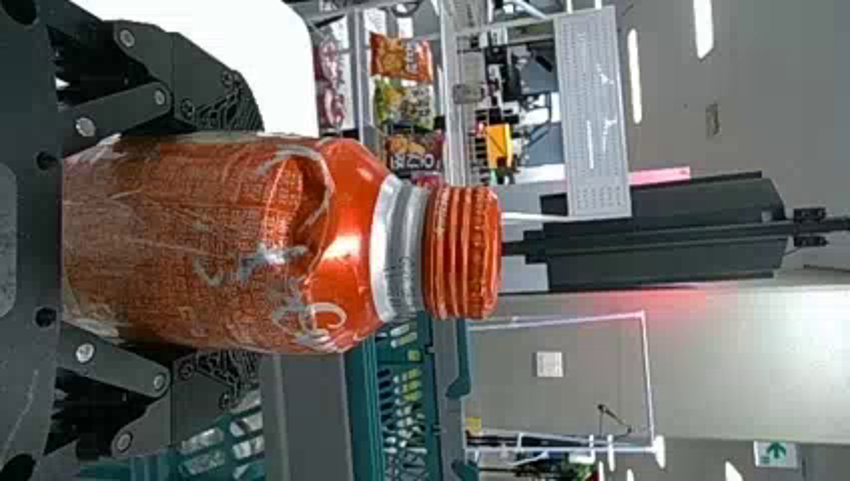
- how big is the orange-red cap lengthwise
(Unit: m)
= 0.038
- I need the width of the orange-red cap. (Unit: m)
= 0.022
